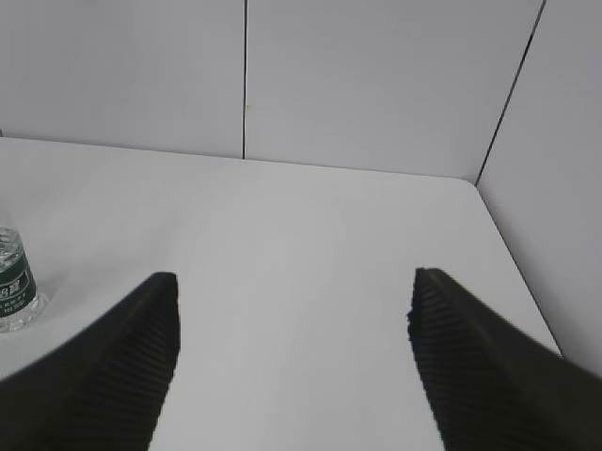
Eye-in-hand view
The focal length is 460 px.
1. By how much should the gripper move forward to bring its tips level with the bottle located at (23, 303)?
267 mm
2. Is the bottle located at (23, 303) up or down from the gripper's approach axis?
down
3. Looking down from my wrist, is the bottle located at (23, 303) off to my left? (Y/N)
Y
